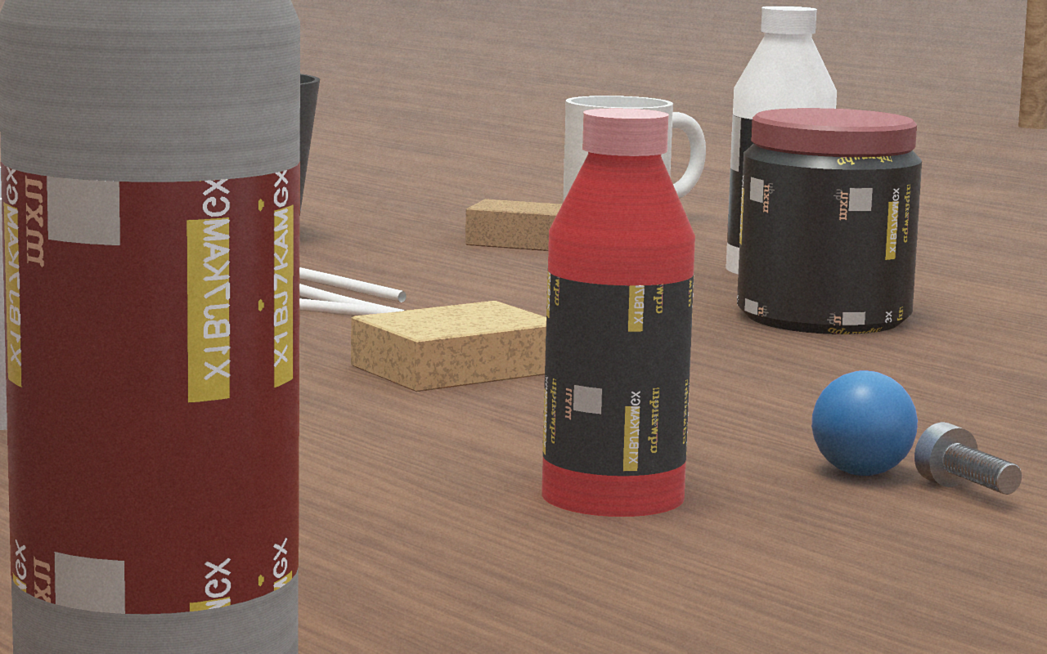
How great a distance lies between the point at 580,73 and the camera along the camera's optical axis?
7.636 feet

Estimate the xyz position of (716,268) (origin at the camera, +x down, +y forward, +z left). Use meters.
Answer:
(-0.033, 1.268, -0.109)

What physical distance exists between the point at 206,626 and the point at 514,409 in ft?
1.250

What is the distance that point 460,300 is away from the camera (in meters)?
1.162

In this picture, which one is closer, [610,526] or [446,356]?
[610,526]

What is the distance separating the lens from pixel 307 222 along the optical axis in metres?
1.385

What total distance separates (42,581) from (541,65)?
1.868m

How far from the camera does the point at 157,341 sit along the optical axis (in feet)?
1.806

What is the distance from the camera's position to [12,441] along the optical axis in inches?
22.68

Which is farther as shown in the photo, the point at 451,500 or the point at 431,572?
the point at 451,500

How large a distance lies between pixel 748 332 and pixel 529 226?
0.240m

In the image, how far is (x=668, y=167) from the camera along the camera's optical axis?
137.1 cm

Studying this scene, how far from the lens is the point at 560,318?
0.789m

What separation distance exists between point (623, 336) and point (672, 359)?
0.022 metres

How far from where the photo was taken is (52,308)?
554mm

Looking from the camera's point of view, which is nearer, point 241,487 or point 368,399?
point 241,487

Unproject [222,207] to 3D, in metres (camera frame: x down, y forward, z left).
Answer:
(-0.029, 0.550, 0.074)
